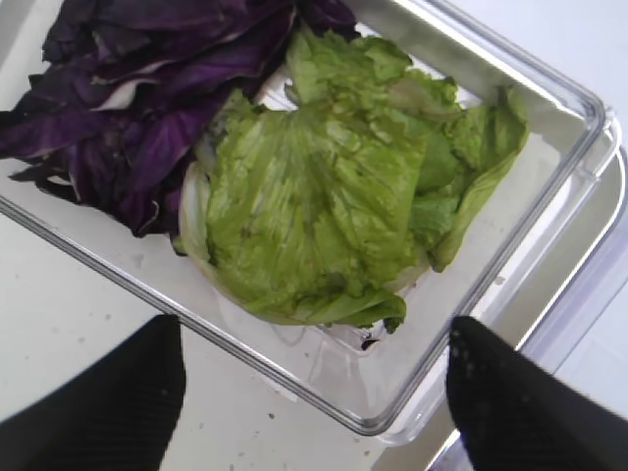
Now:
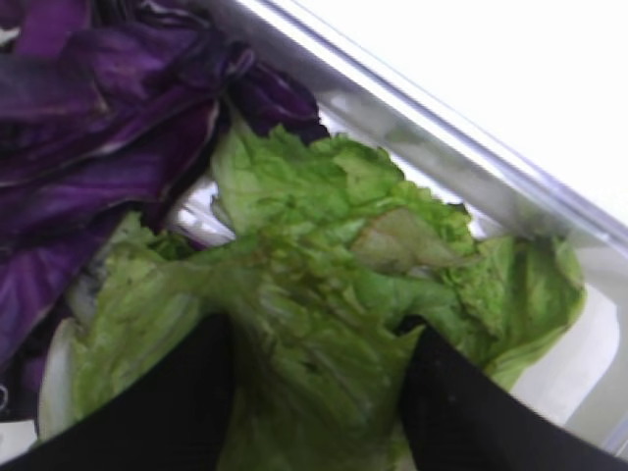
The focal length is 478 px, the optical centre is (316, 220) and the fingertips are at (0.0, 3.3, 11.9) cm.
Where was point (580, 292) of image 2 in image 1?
[525, 125]
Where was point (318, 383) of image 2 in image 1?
[364, 182]
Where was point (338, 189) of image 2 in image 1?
[368, 71]
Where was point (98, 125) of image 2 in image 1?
[216, 31]
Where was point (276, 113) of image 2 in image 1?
[327, 22]
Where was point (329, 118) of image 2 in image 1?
[361, 27]
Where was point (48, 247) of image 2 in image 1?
[185, 111]
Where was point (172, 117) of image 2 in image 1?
[267, 16]
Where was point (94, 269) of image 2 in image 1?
[212, 128]
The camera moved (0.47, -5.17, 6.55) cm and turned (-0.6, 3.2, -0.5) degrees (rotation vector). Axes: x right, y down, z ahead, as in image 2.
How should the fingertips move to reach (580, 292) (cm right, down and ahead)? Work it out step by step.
Same point in image 1: (525, 125)
Lens distortion: small
Corrected for the turn = (525, 125) rotated by (0.6, -3.2, 0.5) degrees = (495, 124)
Shift in y = 124 − 292 = -168 px
Pixels from centre = 124 − 220 = -96 px
Depth = (focal length × move down − pixels from centre × move ahead) / shift = (478 × (-5.17) − (-96) × 6.55) / (-168) = (-2471.26 − (-628.8)) / (-168) = -1842.46 / (-168) = 11.0 cm
Right of the camera = (x − centre x) × depth / focal length = (580 − 316) × 11.0 / 478 = 6.1 cm
Down from the camera = (y − centre y) × depth / focal length = (292 − 220) × 11.0 / 478 = 1.7 cm
From the fingertips = (right, down, depth) − fingertips = (6.1, 1.7, 11.0) − (0.0, 3.3, 11.9) = (6.1, -1.6, -0.9) cm
Between the fingers? no
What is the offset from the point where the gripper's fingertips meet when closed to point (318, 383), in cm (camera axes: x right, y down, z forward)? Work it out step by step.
Same point in image 1: (364, 182)
Lens distortion: small
Corrected for the turn = (364, 182) rotated by (0.6, -3.2, 0.5) degrees = (338, 177)
Shift in y = 177 − 383 = -206 px
Pixels from centre = 177 − 220 = -43 px
Depth = (focal length × move down − pixels from centre × move ahead) / shift = (478 × (-5.17) − (-43) × 6.55) / (-206) = (-2471.26 − (-281.65)) / (-206) = -2189.61 / (-206) = 10.6 cm
Right of the camera = (x − centre x) × depth / focal length = (318 − 316) × 10.6 / 478 = 0.0 cm
Down from the camera = (y − centre y) × depth / focal length = (383 − 220) × 10.6 / 478 = 3.6 cm
From the fingertips = (right, down, depth) − fingertips = (0.0, 3.6, 10.6) − (0.0, 3.3, 11.9) = (0.0, 0.3, -1.3) cm
Between the fingers? yes
